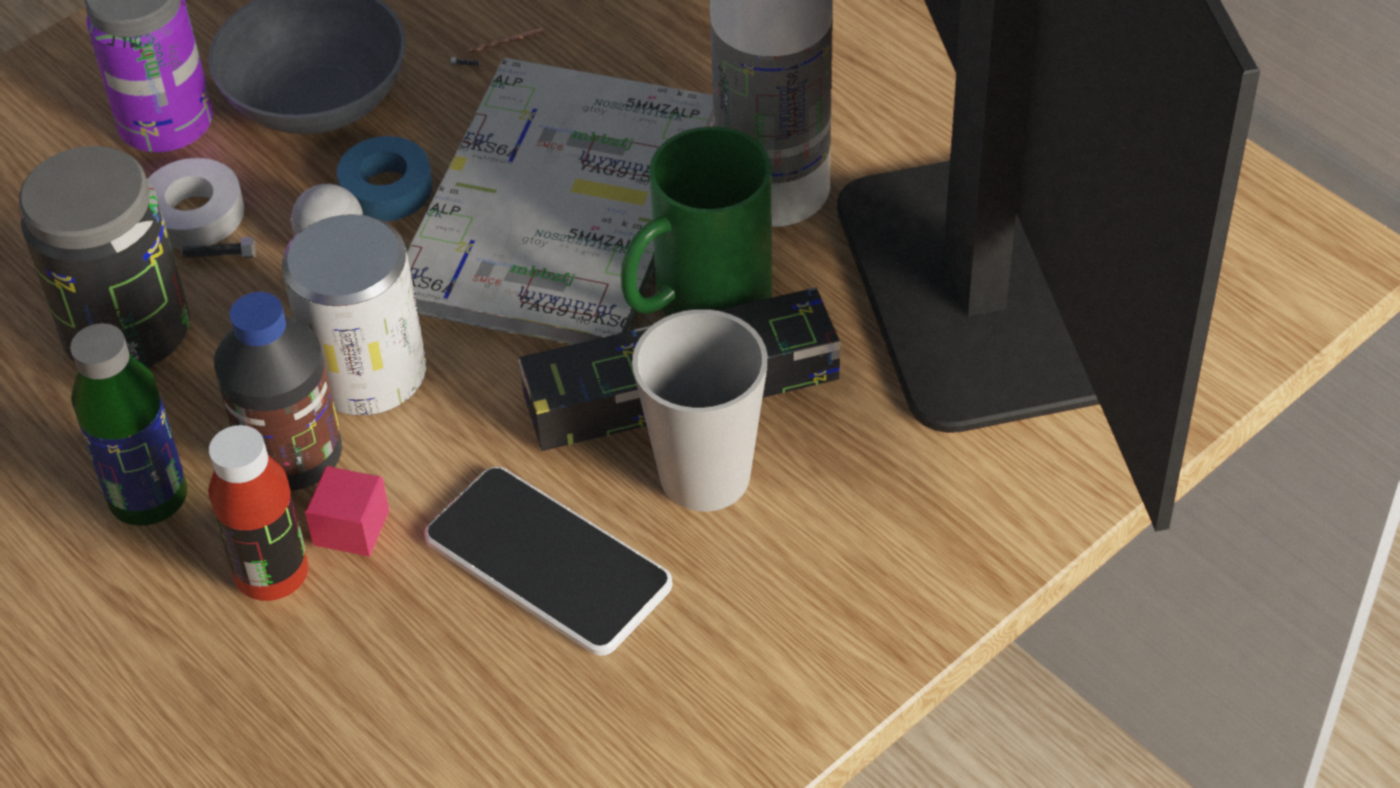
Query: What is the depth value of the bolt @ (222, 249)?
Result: 1.59 m.
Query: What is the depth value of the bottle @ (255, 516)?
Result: 1.36 m.
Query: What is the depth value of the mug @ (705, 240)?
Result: 1.48 m.
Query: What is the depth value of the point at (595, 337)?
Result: 1.53 m.
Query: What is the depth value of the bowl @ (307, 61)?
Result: 1.71 m.
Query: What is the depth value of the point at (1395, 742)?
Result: 2.26 m.
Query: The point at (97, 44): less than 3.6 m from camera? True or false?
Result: True.
